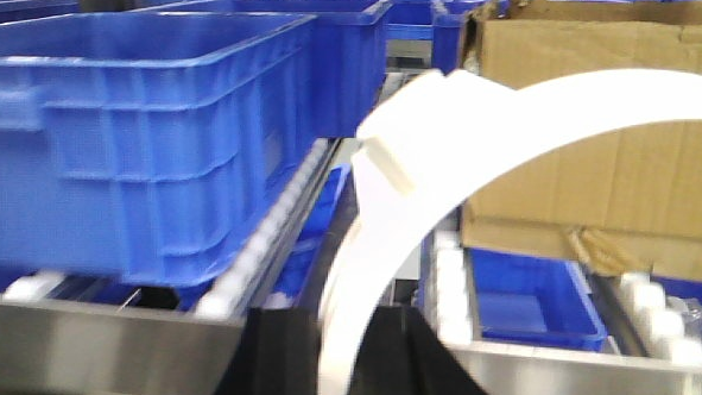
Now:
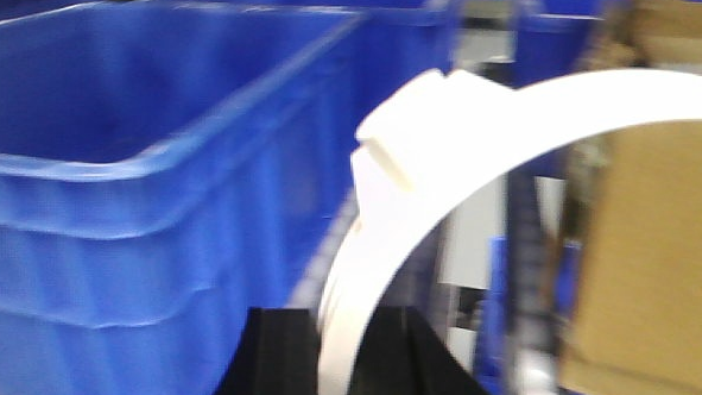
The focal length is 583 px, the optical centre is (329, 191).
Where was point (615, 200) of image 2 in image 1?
hidden
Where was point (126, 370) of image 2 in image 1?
[173, 214]
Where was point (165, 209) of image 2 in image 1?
[202, 99]
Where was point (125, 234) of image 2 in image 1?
[179, 110]
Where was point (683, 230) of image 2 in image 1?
hidden
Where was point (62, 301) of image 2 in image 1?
[131, 163]
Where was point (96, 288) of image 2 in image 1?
[157, 151]
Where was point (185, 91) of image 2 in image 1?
hidden
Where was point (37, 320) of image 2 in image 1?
[110, 181]
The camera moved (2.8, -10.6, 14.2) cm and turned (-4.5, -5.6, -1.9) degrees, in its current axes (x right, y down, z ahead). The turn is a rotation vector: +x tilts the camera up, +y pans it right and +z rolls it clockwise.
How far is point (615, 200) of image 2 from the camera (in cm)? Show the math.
Same point in image 1: hidden, so can't triangulate
Depth ≈ 29.3 cm
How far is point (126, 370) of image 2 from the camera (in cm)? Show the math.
Same point in image 1: (173, 214)
Lens distortion: small
With the camera's turn undone = (173, 214) rotated by (4.5, 5.6, 1.9) degrees = (233, 164)
Shift in y = 164 - 370 = -206 px
Pixels from centre = 164 - 191 = -27 px
Depth = (focal length · move down - pixels from centre · move ahead) / shift = (583 · (-10.6) - (-27) · 14.2) / (-206) = (-6179.8 - (-383.4)) / (-206) = -5796.4 / (-206) = 28.1 cm
